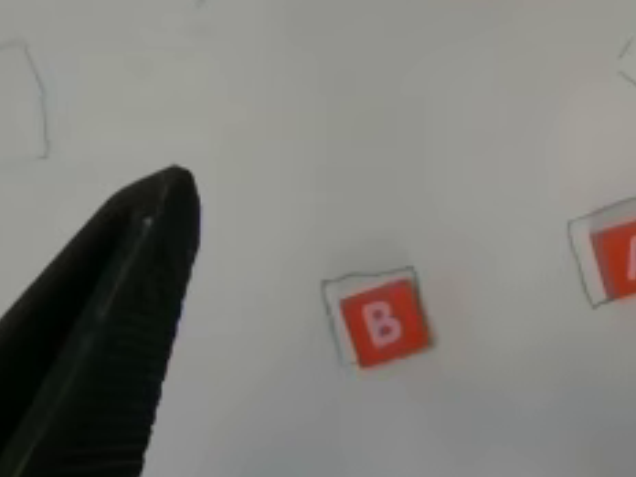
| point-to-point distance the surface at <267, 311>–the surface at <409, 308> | 2.4 in |
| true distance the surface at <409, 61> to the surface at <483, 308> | 4.4 in |
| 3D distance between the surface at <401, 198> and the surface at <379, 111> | 1.5 in |
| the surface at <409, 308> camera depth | 14.3 in |
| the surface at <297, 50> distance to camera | 15.1 in |
